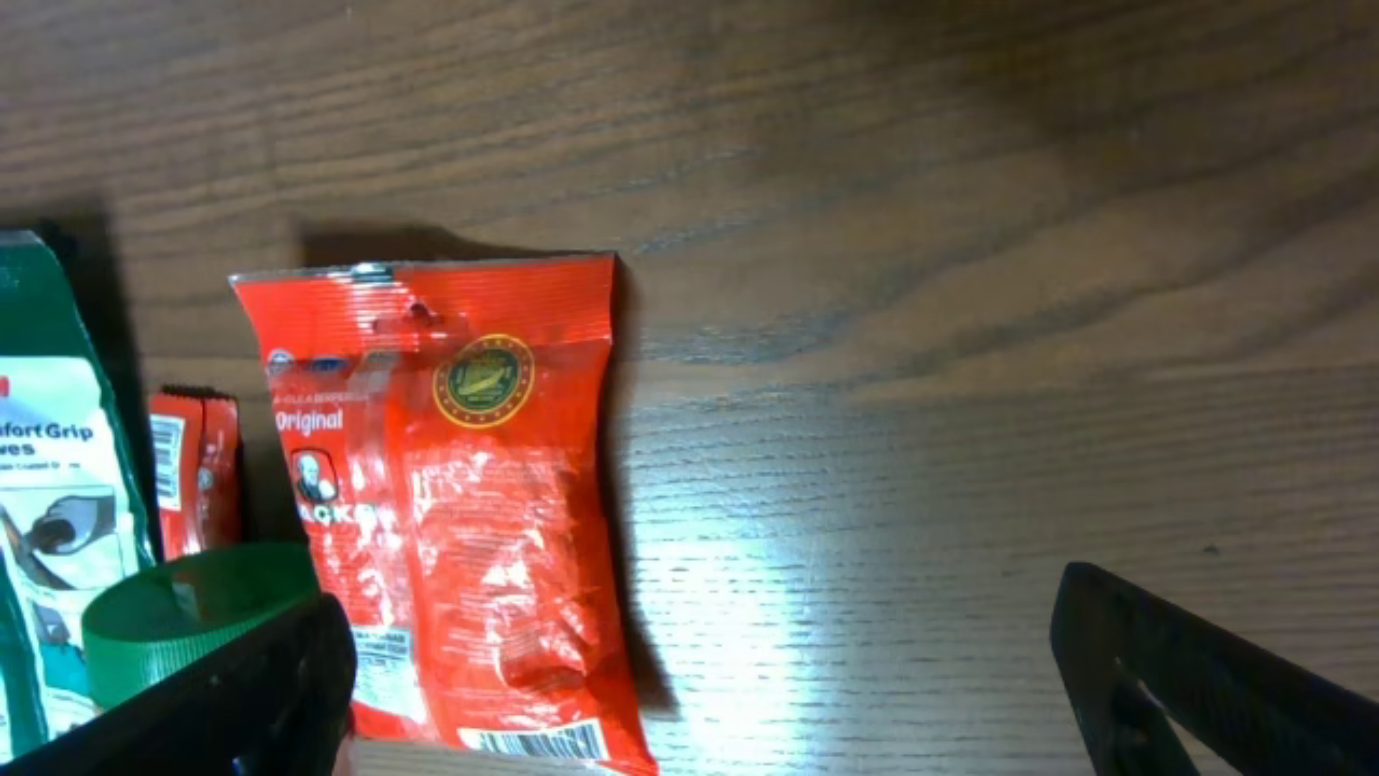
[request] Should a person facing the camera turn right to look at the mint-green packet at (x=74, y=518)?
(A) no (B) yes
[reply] B
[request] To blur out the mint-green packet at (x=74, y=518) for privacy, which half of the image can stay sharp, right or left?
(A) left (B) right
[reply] B
